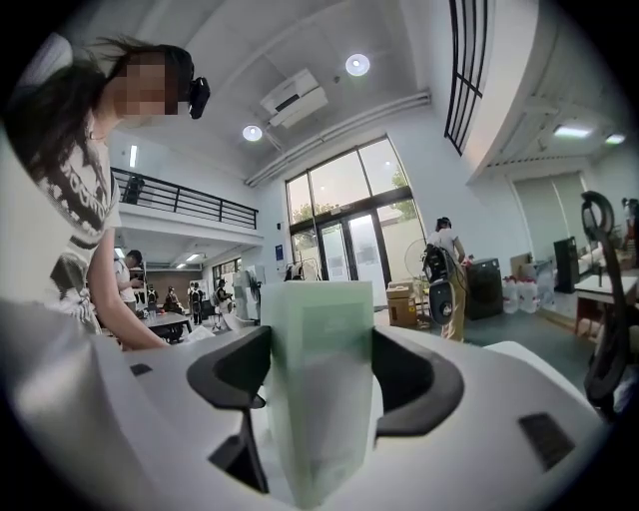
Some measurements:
- depth of the point at <316, 213>
In meters, please. Number only.
= 4.29
- Can you tell how far the point at <223, 144> is from the camera? In meters, please. Number only.
= 3.97
- distance camera the point at <455, 262>
In meters, please. Number only.
= 1.21
- Please report how much more distance separates the camera from the point at <269, 138> than from the point at <428, 174>. In meters, please. Number only.
= 1.12
- Looking at this photo, what's the depth of the point at <383, 263>? In meters, please. Number only.
= 3.27
